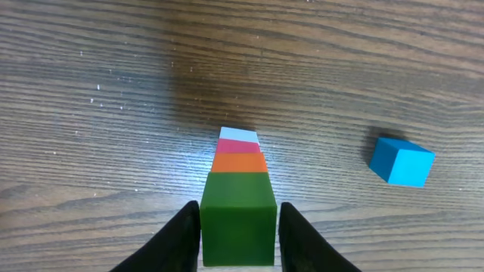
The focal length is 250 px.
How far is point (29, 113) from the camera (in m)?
0.172
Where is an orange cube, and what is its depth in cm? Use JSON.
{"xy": [238, 163], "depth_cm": 11.5}
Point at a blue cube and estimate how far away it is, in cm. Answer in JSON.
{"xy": [401, 160], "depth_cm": 16.3}
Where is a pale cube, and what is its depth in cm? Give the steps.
Location: (238, 135)
Edge pixels: (220, 132), (257, 137)
Size in the image = sqrt((257 - 220)**2 + (137 - 132)**2) = 37 px
True size ~ 2.5 cm
Depth = focal length * true size / size in the image = 250 * 2.5 / 37 = 16.9 cm
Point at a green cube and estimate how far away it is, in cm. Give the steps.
Location: (236, 215)
Edge pixels: (200, 219), (276, 219)
Size in the image = 276 - 200 = 76 px
True size ~ 2.6 cm
Depth = focal length * true size / size in the image = 250 * 2.6 / 76 = 8.6 cm
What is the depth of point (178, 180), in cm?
19.1
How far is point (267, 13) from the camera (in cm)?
15.9
